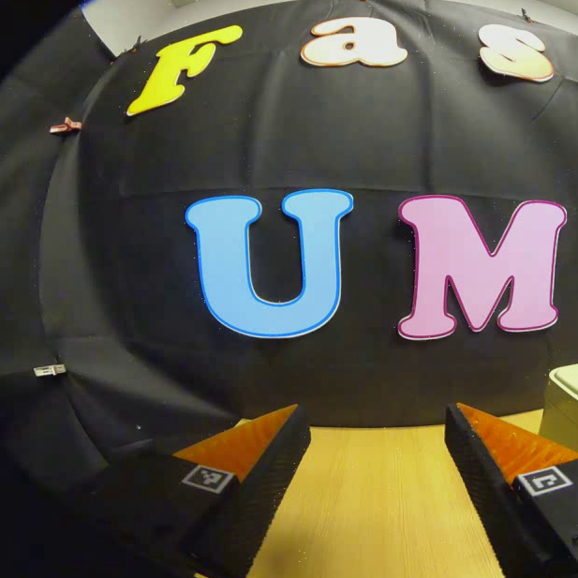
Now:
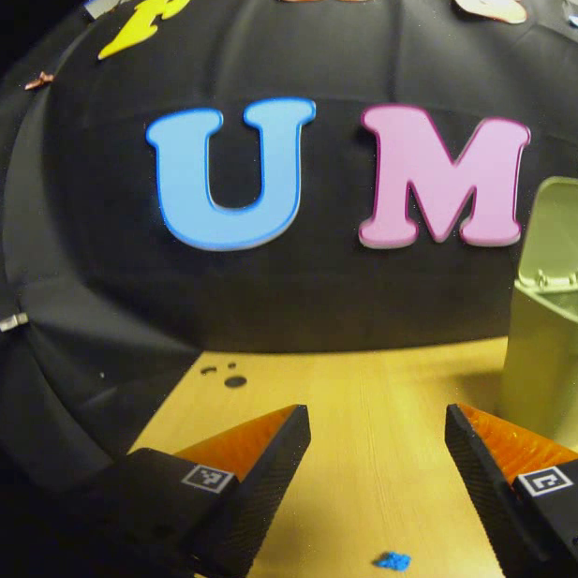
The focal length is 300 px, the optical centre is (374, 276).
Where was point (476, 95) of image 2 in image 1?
[510, 174]
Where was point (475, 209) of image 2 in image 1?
[513, 298]
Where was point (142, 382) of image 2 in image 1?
[178, 440]
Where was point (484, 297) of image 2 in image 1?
[521, 380]
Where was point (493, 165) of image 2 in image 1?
[530, 253]
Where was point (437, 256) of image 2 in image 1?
[474, 343]
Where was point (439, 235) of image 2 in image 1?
[477, 326]
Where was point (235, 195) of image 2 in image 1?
[277, 288]
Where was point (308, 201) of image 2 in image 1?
[348, 296]
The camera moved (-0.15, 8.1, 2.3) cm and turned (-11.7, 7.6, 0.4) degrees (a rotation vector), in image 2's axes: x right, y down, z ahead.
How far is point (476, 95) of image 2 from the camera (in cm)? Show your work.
Same point in image 1: (510, 174)
Lens distortion: too large to triangulate
Depth by eye ≈ 47.9 cm
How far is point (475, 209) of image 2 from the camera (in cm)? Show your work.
Same point in image 1: (513, 298)
Lens distortion: too large to triangulate
Depth by eye ≈ 57.2 cm
